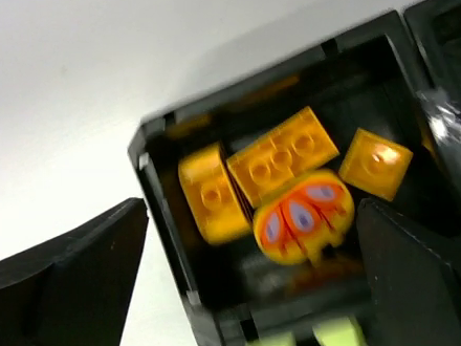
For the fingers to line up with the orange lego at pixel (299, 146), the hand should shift 30 millimeters right.
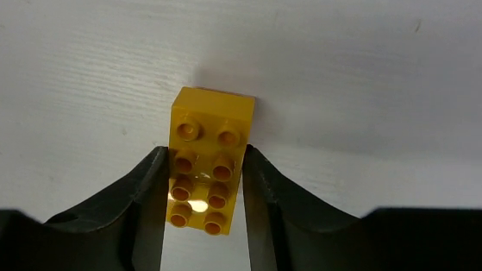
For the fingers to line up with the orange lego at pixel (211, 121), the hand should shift 2 millimeters right.
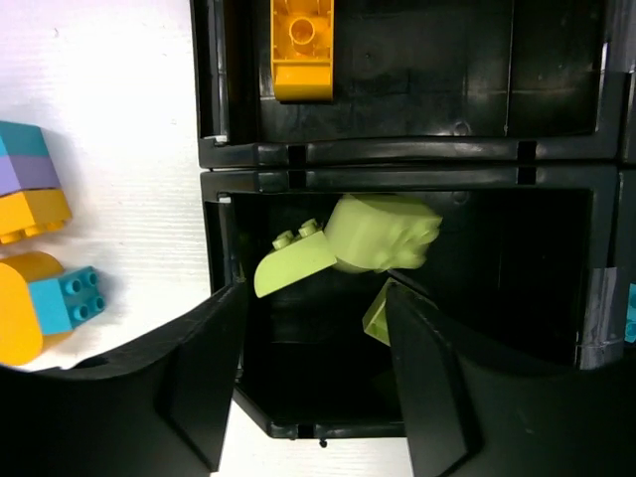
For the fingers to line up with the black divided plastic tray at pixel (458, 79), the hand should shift 79 millimeters right.
